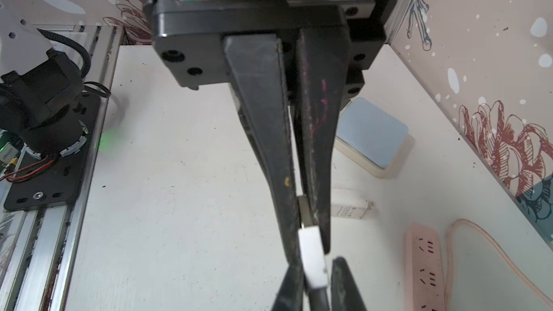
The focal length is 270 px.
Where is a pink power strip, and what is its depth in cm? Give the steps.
Location: (424, 308)
Opposite edges: (405, 291), (443, 291)
Size in pixels = 443 − 405 = 38 px
Actual size ≈ 5.1 cm
Distance = focal length × actual size ÷ size in pixels = 270 × 5.1 ÷ 38 = 36.2 cm
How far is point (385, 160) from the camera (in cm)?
48.4
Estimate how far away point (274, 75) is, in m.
0.098
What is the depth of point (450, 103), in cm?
69.9
